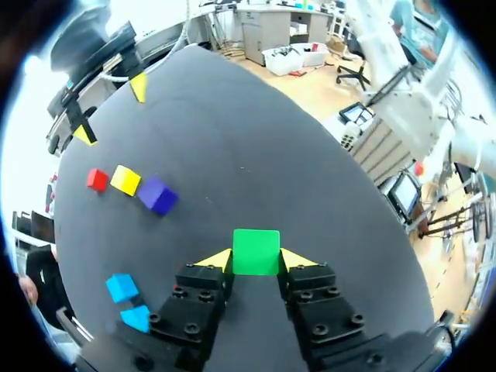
the green cube grip opening: 31 millimeters.
lens-to-green cube distance: 101 millimeters.
